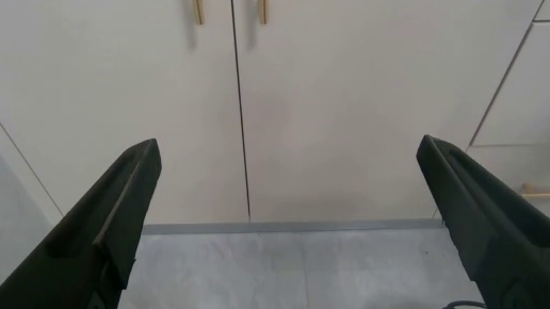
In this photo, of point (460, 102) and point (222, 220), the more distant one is point (222, 220).
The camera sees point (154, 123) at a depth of 56.6 centimeters.
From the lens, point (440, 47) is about 50.9 centimeters away.
